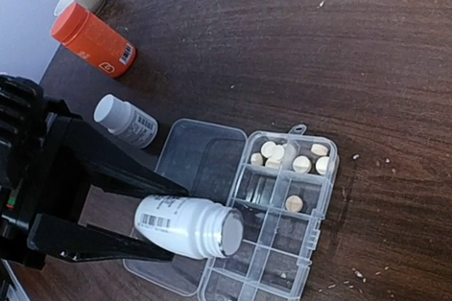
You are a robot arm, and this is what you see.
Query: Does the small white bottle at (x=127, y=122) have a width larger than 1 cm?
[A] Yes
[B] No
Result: [A]
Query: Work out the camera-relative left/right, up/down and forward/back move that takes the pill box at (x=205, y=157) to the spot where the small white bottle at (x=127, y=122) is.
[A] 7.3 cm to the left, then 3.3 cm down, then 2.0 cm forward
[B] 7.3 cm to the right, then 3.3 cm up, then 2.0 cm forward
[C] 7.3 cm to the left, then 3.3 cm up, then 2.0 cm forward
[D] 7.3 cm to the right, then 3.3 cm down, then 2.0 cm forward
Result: [C]
